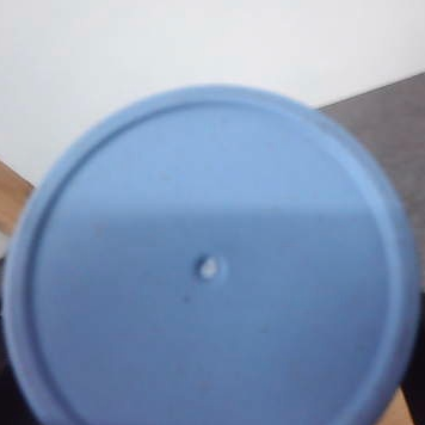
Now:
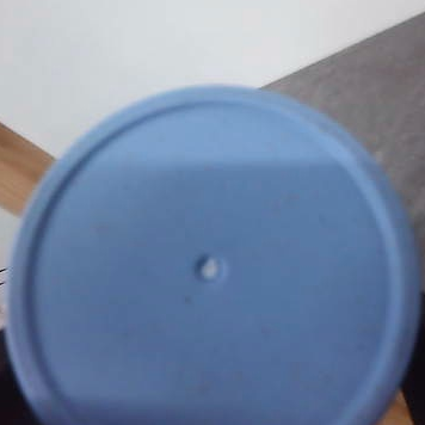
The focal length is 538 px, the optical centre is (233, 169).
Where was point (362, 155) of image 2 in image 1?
moved
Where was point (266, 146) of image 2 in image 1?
moved
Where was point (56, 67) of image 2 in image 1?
[26, 111]
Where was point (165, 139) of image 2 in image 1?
moved
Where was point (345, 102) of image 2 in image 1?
hidden
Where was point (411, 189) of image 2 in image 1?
hidden
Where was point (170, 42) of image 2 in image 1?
[138, 96]
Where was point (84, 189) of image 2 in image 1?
moved
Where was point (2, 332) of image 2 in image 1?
on the gripper
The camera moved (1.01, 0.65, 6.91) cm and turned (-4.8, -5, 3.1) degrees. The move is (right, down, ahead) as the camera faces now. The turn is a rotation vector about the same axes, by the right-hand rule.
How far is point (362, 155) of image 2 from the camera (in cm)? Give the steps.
In image 1: it moved, so can't triangulate
Estimated depth ≈ 8.1 cm
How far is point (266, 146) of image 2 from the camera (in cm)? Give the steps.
In image 1: it moved, so can't triangulate
Estimated depth ≈ 8.2 cm
